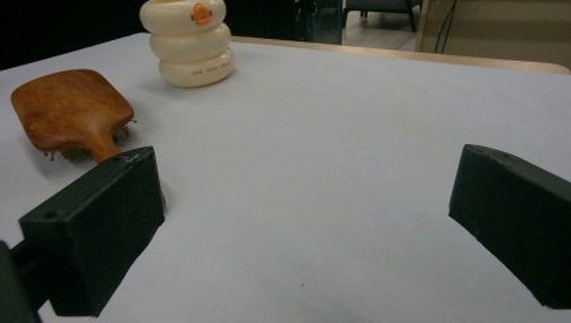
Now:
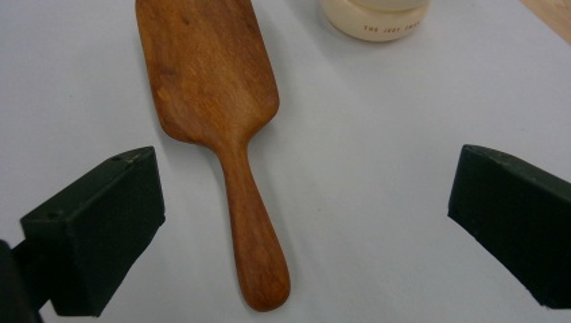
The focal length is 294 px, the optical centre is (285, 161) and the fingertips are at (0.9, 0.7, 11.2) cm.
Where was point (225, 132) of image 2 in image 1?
[87, 127]
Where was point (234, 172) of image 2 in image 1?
[99, 147]
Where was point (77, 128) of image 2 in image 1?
out of view
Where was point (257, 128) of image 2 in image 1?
[117, 123]
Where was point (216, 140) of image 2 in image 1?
[81, 135]
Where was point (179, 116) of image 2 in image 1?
[48, 131]
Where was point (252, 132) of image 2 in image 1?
[112, 126]
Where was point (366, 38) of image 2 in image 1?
[200, 83]
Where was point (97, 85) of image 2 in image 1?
out of view
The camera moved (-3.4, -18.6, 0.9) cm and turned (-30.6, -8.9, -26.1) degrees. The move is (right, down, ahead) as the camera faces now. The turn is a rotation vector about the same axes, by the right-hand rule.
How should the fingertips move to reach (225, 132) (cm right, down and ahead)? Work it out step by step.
In image 1: (87, 127)
Lens distortion: small
With the camera's turn undone = (87, 127) rotated by (30.6, 8.9, 26.1) degrees = (177, -149)
Shift in y = -149 − 132 = -281 px
Pixels from centre = -149 − 161 = -310 px
Depth = (focal length × move down − pixels from centre × move ahead) / shift = (294 × (-18.6) − (-310) × 0.9) / (-281) = (-5468.4 − (-279)) / (-281) = -5189.4 / (-281) = 18.5 cm
Right of the camera = (x − centre x) × depth / focal length = (225 − 285) × 18.5 / 294 = -3.8 cm
Down from the camera = (y − centre y) × depth / focal length = (132 − 161) × 18.5 / 294 = -1.8 cm
Offset = (right, down, depth) − fingertips = (-3.8, -1.8, 18.5) − (0.9, 0.7, 11.2) = (-4.7, -2.5, 7.3) cm
Between the fingers? no
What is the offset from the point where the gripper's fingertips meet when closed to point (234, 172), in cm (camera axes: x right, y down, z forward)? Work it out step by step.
In image 1: (99, 147)
Lens distortion: small
With the camera's turn undone = (99, 147) rotated by (30.6, 8.9, 26.1) degrees = (185, -111)
Shift in y = -111 − 172 = -283 px
Pixels from centre = -111 − 161 = -272 px
Depth = (focal length × move down − pixels from centre × move ahead) / shift = (294 × (-18.6) − (-272) × 0.9) / (-283) = (-5468.4 − (-244.8)) / (-283) = -5223.6 / (-283) = 18.5 cm
Right of the camera = (x − centre x) × depth / focal length = (234 − 285) × 18.5 / 294 = -3.2 cm
Down from the camera = (y − centre y) × depth / focal length = (172 − 161) × 18.5 / 294 = 0.7 cm
Offset = (right, down, depth) − fingertips = (-3.2, 0.7, 18.5) − (0.9, 0.7, 11.2) = (-4.1, 0.0, 7.3) cm
Between the fingers? no
